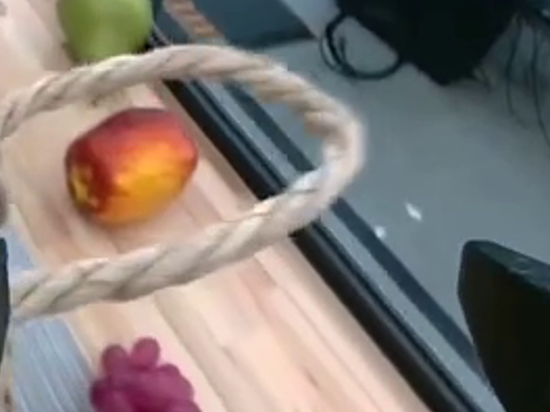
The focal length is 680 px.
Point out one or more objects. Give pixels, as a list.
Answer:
- loop handle [209, 167]

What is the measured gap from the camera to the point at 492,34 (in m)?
2.339

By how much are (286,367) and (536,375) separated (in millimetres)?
364

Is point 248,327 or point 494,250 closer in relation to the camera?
point 494,250

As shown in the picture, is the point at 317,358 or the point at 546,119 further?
the point at 546,119

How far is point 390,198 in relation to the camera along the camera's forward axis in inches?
77.87

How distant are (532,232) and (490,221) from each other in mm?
153

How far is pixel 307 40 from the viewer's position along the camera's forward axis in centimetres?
238.3

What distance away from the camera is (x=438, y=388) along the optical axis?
480 mm

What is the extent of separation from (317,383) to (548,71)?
108.83 inches

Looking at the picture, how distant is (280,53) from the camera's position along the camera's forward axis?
2.252 m

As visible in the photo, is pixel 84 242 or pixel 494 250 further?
pixel 84 242

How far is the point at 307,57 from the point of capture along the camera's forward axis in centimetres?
230.3

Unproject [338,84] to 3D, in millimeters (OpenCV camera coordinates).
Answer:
(204, -408, 2264)

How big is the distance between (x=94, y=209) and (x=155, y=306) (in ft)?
0.244

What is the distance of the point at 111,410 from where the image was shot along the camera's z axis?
343 millimetres

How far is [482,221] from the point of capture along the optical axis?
2.085 m

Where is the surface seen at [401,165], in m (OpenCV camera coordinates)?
(0.372, -0.127, 2.104)
